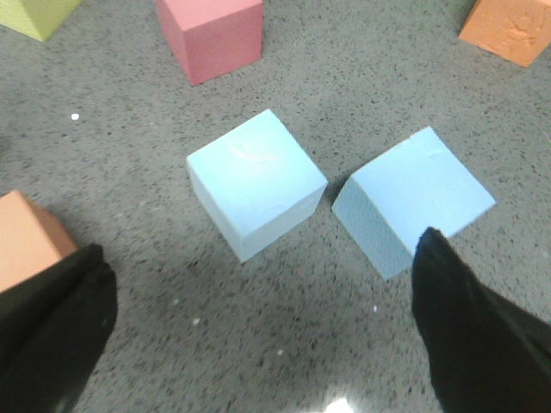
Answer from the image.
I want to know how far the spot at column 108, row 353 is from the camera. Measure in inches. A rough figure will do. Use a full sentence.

In camera coordinates, the spot at column 108, row 353 has a depth of 10 in.

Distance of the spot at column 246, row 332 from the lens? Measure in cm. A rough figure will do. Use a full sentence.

The spot at column 246, row 332 lies at roughly 26 cm from the camera.

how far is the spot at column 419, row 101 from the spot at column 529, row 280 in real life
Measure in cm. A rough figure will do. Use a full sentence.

The estimated distance from the spot at column 419, row 101 to the spot at column 529, row 280 is 15 cm.

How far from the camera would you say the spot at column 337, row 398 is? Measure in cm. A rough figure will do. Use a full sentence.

The spot at column 337, row 398 is at a depth of 25 cm.

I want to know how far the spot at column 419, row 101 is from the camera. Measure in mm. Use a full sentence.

The distance between the lens and the spot at column 419, row 101 is 336 mm.

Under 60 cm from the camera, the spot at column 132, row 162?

Yes

